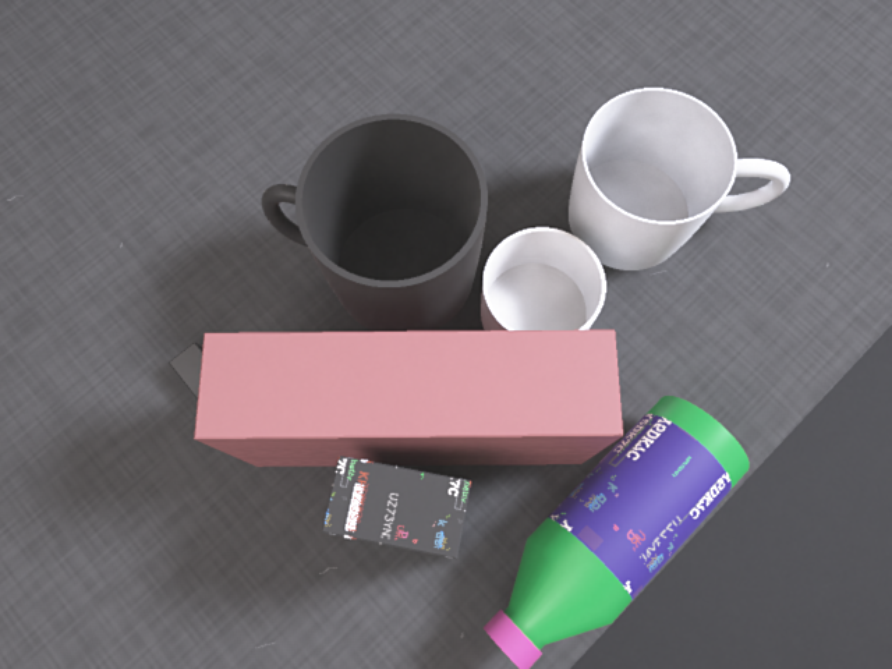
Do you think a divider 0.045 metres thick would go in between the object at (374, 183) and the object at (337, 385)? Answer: no
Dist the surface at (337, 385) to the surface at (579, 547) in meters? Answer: 0.146 metres
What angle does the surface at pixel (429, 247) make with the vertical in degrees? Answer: 90 degrees
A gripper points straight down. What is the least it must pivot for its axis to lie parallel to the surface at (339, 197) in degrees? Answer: 2 degrees
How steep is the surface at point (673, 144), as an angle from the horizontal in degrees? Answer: 87 degrees
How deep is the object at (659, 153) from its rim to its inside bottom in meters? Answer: 0.071 metres
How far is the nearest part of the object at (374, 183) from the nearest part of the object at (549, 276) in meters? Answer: 0.005 metres
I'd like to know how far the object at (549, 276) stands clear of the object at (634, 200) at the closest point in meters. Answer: 0.015 metres
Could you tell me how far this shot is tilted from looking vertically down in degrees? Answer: 17 degrees
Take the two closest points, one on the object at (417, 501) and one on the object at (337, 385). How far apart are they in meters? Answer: 0.007 metres
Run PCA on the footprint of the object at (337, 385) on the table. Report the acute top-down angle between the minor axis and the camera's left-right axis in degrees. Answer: 89 degrees
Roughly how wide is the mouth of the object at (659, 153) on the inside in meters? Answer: 0.083 metres
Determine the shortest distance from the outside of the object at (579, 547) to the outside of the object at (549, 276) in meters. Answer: 0.056 metres
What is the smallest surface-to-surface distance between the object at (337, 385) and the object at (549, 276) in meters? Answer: 0.011 metres
